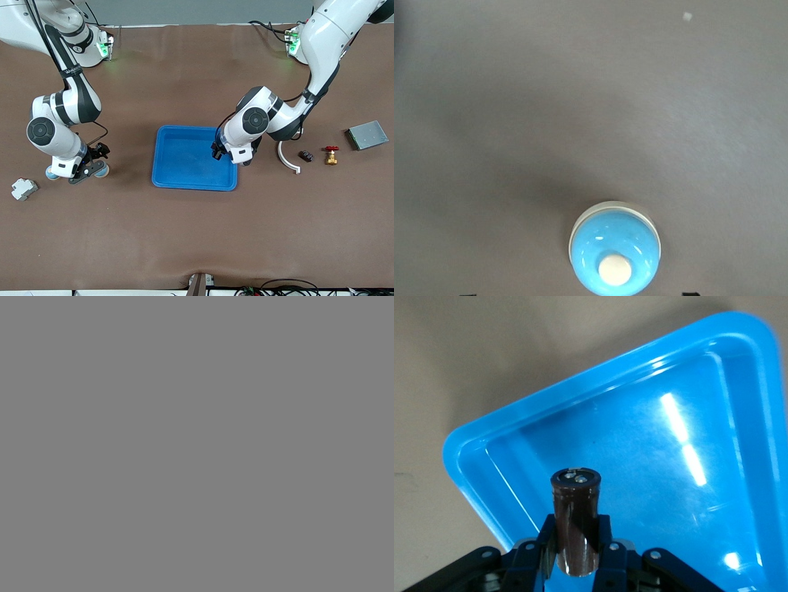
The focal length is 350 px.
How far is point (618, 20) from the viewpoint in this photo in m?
0.23

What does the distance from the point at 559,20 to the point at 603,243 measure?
0.480ft

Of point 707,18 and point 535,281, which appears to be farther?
point 535,281

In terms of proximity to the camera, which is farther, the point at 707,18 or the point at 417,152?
the point at 417,152

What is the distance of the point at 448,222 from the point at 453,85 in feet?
0.32

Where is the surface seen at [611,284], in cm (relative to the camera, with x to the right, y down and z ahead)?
(1.2, 8.3, 20.5)

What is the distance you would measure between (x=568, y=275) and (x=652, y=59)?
16.4 cm

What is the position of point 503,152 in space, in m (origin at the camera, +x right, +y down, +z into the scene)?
(-0.061, 0.004, 0.244)

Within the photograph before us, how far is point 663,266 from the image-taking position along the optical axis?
0.25 meters

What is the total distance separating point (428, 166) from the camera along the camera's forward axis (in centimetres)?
24.8

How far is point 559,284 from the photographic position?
0.827 ft

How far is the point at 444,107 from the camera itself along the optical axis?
0.24 m

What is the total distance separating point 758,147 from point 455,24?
21.9cm

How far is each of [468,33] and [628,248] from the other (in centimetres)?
17.5

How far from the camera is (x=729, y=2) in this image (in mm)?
225

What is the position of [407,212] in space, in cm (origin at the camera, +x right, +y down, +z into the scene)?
(-13.4, 4.8, 25.3)

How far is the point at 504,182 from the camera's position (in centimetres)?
24.6

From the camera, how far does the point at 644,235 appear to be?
0.705 ft

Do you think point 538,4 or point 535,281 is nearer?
point 538,4

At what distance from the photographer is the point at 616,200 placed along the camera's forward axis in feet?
0.80

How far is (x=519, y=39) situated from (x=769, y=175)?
193 mm
